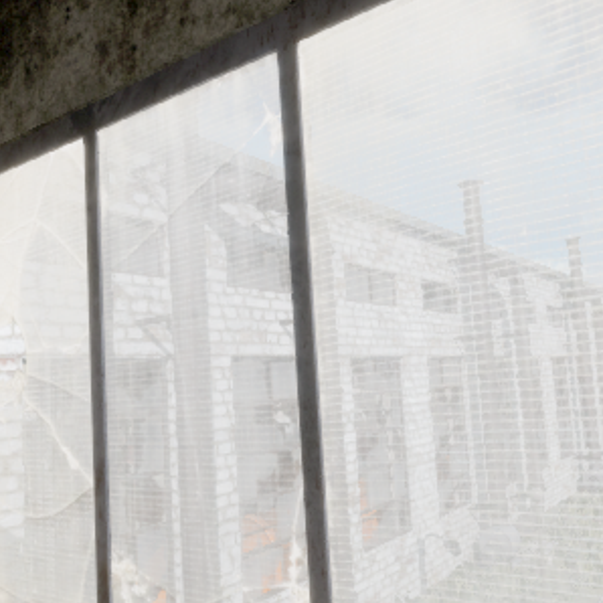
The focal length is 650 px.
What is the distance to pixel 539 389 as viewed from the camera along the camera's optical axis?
29.8 meters

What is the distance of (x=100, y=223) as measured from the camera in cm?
184

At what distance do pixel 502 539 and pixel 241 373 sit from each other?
2138 centimetres

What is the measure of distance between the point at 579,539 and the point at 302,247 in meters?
24.8

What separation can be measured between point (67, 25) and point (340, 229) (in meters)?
15.7

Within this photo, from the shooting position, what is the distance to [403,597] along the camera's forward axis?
17659 mm

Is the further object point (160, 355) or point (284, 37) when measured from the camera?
point (160, 355)

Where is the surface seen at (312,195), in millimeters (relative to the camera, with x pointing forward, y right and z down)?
(1415, 28, -228)

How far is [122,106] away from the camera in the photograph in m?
1.80

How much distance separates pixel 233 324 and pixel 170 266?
270cm

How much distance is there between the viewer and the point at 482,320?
71.8 ft

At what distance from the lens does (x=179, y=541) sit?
38.9 feet

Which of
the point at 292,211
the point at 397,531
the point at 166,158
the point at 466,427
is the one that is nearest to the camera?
the point at 292,211

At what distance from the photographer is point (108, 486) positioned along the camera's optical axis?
5.71ft

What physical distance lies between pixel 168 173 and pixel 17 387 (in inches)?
172

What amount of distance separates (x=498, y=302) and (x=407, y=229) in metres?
8.16

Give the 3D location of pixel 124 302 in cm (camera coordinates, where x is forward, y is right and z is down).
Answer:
(1162, -309, 4)

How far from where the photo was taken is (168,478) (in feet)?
39.5

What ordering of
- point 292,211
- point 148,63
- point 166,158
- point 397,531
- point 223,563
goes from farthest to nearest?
point 397,531
point 223,563
point 166,158
point 148,63
point 292,211

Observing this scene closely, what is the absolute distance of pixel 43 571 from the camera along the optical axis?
898 inches

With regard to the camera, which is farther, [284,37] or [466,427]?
[466,427]

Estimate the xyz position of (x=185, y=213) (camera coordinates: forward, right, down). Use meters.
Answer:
(11.41, -1.98, -1.50)

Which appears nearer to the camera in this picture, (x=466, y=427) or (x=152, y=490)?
(x=466, y=427)
